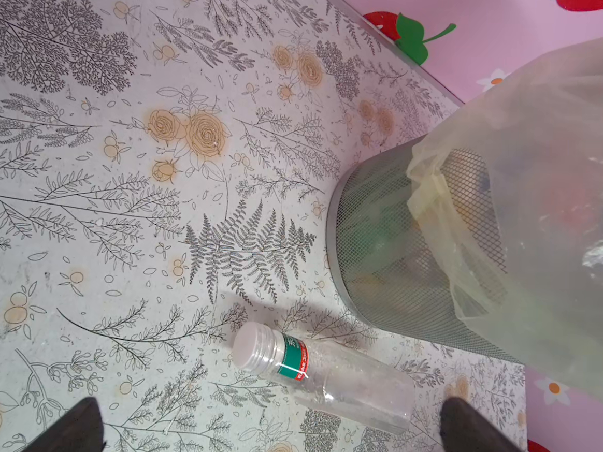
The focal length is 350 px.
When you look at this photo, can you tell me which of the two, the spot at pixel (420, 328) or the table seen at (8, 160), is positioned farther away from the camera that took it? It would be the spot at pixel (420, 328).
